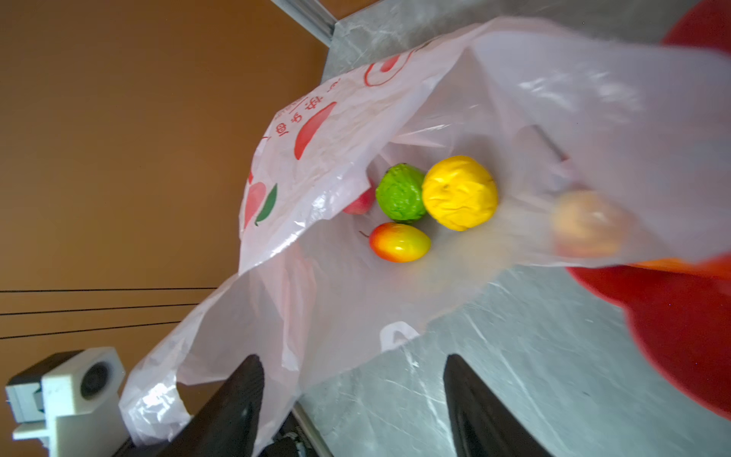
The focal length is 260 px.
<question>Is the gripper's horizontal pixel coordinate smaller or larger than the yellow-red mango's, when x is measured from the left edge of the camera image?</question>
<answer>Smaller.</answer>
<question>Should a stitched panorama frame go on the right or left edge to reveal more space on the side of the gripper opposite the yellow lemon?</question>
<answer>Left.</answer>
